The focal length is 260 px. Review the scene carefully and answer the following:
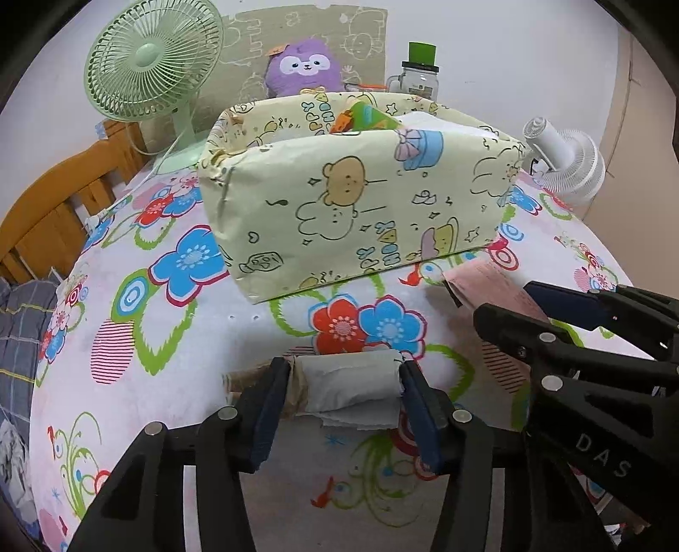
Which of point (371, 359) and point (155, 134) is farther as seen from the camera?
point (155, 134)

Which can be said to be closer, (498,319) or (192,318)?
(498,319)

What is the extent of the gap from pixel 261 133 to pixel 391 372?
0.223 metres

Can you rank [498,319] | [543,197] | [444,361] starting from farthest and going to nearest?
[543,197], [444,361], [498,319]

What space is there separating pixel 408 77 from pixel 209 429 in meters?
0.559

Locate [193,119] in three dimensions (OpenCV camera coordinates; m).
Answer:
(-0.325, -0.387, 0.403)

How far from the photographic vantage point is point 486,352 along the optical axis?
14.1cm

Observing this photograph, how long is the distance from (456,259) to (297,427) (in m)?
0.164

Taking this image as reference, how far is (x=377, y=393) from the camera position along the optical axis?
107 millimetres

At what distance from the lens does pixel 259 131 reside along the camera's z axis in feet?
0.637

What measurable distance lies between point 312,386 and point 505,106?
2.875 ft

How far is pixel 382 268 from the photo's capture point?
17.2 cm

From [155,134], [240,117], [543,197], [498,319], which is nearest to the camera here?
[498,319]

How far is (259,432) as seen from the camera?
2.77 inches

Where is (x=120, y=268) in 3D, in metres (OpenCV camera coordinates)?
(-0.222, -0.028, 0.190)

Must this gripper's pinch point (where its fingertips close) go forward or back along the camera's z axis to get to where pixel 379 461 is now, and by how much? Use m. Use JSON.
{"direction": "back", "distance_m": 0.023}

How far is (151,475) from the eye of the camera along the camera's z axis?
0.043 m

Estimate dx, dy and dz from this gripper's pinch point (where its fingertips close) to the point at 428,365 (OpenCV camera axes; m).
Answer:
(0.049, 0.004, 0.007)

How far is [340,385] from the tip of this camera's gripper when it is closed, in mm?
20

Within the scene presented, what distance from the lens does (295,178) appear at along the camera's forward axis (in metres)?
0.096

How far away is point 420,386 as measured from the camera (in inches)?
3.67

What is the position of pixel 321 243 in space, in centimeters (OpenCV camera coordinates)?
(-1.1, -2.7, 13.1)

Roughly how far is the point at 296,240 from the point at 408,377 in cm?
8.1

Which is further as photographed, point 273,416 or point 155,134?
point 155,134

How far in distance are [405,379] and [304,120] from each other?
8.98 inches

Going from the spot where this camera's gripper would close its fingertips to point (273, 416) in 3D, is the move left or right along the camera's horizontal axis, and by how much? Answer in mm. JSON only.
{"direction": "left", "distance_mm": 24}

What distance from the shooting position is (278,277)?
0.145 m
